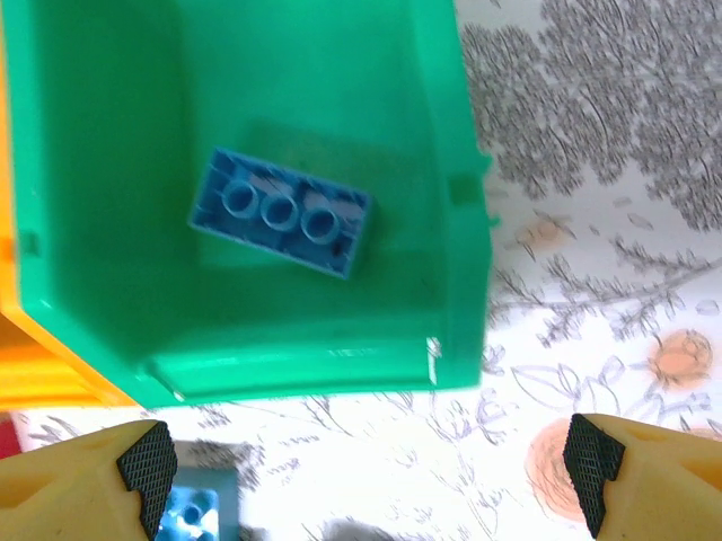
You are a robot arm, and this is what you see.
viewer distance to pixel (704, 278): 15.9 centimeters
the green container at (463, 135)/the single blue lego at (197, 502) farther from lens: the single blue lego
estimated depth of pixel (378, 461): 17.8 centimeters
